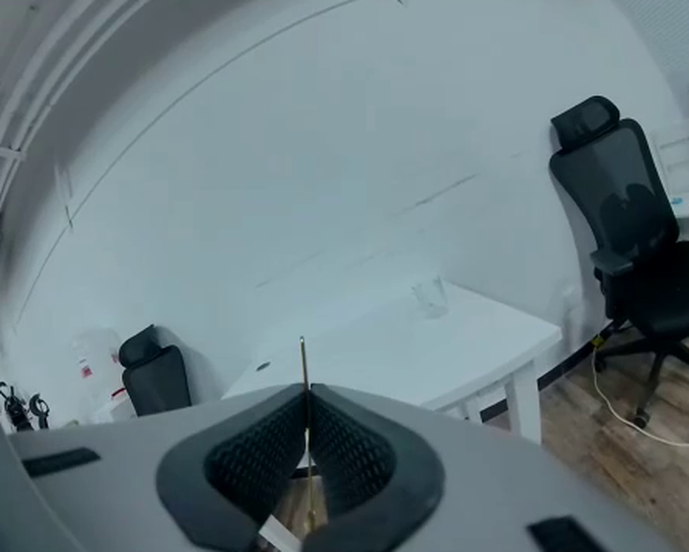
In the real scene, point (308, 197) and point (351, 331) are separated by 57 centimetres, point to point.
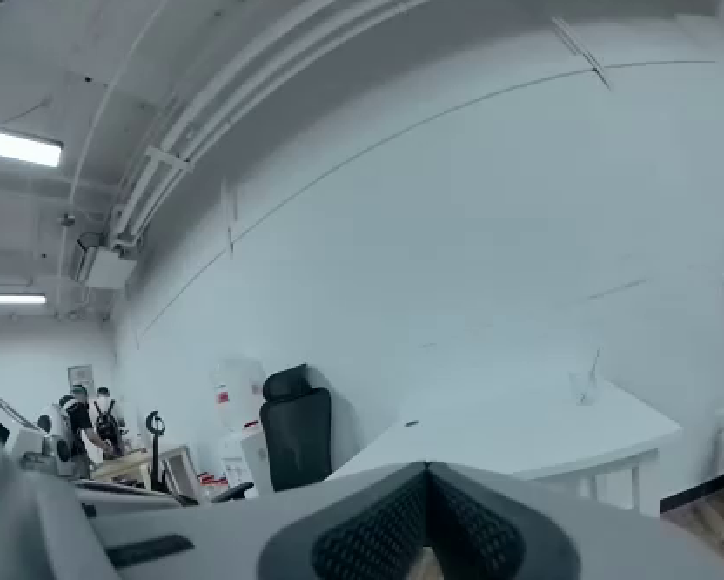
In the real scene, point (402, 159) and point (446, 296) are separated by 77 centimetres, point to point.
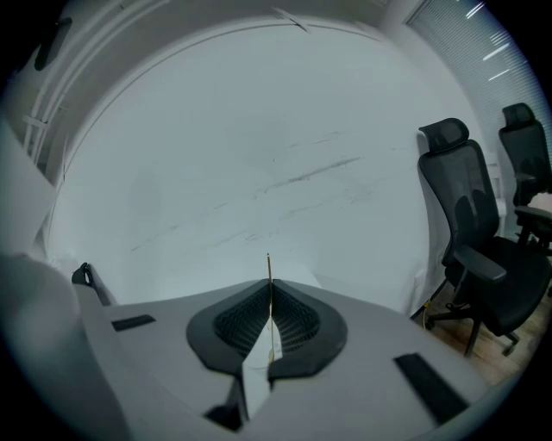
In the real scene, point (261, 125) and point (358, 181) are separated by 40 centimetres, point to point.
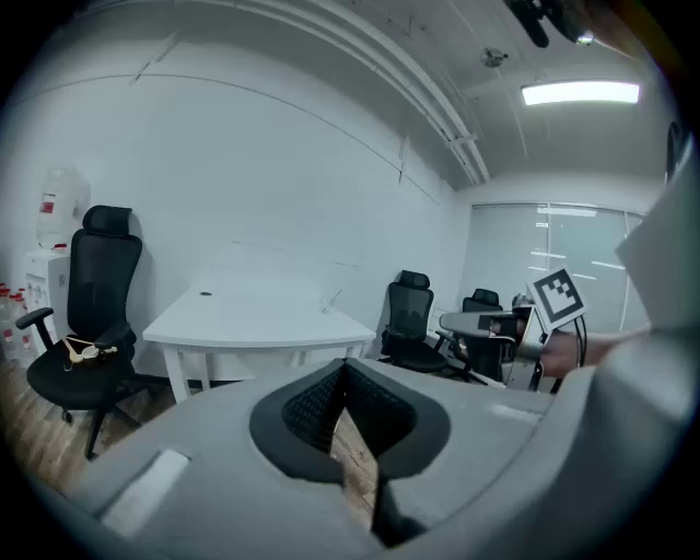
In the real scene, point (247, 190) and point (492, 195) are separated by 311 centimetres, point to point.
